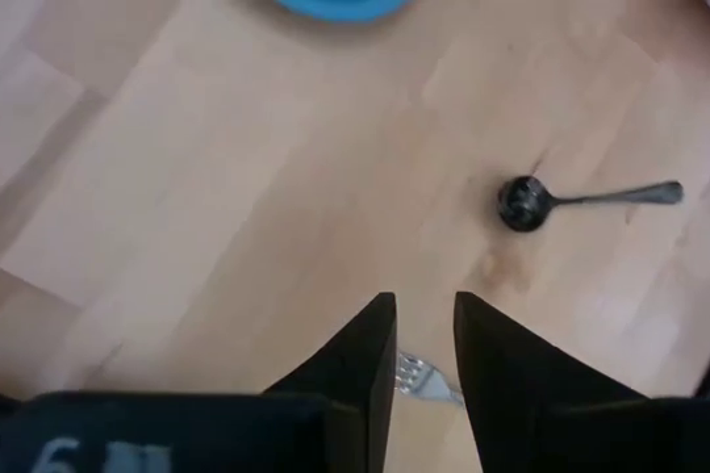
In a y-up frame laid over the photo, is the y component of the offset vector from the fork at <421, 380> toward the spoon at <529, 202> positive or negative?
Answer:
positive
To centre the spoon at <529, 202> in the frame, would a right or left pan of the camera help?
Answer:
right
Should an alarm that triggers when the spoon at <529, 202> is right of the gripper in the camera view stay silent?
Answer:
no
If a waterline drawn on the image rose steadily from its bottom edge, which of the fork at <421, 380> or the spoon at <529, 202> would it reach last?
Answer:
the spoon
